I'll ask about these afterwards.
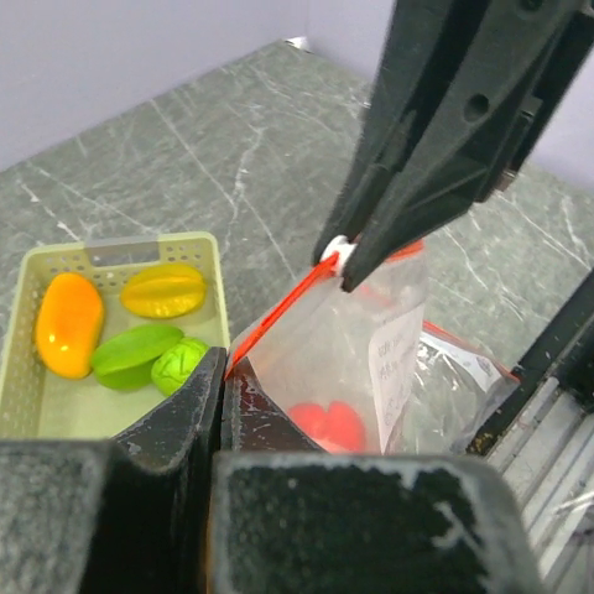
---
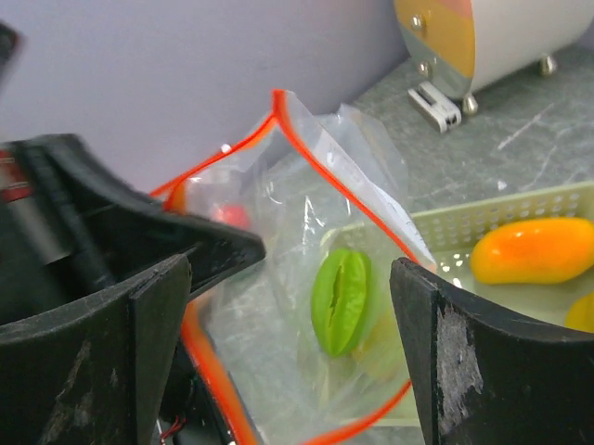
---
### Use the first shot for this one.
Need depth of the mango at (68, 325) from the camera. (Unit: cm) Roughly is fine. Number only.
50

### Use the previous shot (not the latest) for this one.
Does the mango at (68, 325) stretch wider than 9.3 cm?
No.

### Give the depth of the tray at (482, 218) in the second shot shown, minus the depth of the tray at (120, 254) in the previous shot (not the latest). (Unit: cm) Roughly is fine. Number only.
-14

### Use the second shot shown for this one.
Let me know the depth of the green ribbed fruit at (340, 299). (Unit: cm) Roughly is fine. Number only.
34

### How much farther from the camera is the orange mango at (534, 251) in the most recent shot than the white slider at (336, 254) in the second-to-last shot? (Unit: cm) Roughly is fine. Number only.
17

